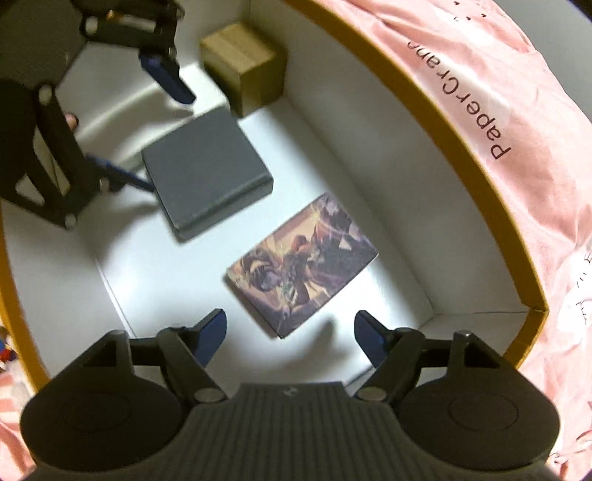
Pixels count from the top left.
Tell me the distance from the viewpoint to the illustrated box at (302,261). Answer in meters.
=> 0.174
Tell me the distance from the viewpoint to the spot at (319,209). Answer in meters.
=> 0.186
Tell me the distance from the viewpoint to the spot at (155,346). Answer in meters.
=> 0.078
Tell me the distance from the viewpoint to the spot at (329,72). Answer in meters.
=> 0.152
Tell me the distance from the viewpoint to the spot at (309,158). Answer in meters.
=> 0.211
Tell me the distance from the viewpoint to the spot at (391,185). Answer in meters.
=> 0.174
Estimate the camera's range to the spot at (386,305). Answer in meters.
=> 0.199
